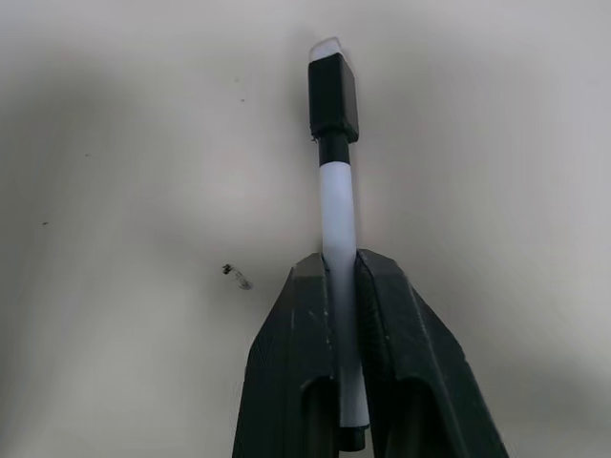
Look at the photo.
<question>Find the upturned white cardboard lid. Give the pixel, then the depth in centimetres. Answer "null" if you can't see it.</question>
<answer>null</answer>
